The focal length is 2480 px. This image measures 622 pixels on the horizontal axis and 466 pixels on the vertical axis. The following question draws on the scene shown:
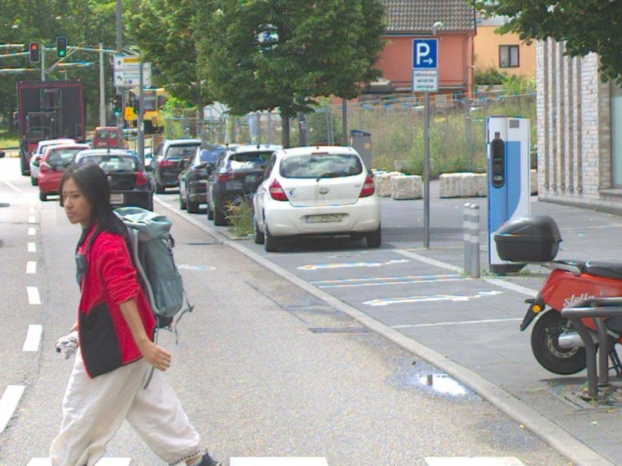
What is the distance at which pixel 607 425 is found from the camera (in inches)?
559

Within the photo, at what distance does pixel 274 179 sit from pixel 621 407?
23.4 metres

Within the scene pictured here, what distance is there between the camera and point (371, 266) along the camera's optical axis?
31688 mm

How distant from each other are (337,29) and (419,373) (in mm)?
22398

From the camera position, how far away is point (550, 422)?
14.5 metres

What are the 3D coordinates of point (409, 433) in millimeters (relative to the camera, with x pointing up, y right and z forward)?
(-1139, 566, 14225)

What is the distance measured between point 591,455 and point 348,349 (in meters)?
7.20

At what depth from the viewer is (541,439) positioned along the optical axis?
13783mm

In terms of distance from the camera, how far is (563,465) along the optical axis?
12731mm

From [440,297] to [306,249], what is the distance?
35.3ft

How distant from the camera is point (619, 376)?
15065mm

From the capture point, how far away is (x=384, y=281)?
1125 inches

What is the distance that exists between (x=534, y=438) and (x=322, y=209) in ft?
71.0

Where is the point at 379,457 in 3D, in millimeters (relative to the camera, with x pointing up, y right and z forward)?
(-1175, 361, 13060)

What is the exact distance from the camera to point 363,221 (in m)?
35.6

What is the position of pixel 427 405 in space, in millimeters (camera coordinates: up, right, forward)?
(-1084, 736, 15698)

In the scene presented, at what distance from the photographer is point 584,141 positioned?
48377mm
